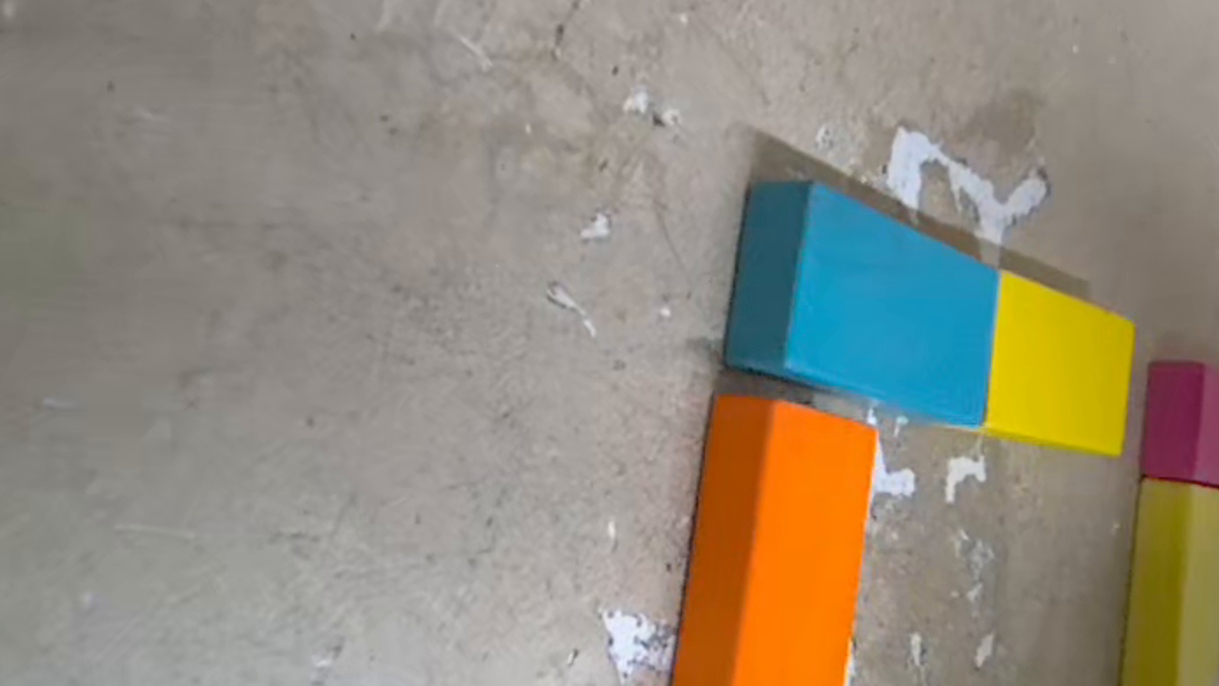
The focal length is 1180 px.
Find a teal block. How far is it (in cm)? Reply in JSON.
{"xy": [862, 311], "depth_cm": 20.0}
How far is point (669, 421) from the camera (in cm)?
19.0
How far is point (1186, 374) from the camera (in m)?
0.31
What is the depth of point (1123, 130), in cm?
29.7
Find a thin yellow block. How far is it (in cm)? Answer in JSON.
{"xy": [1060, 376], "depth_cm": 25.0}
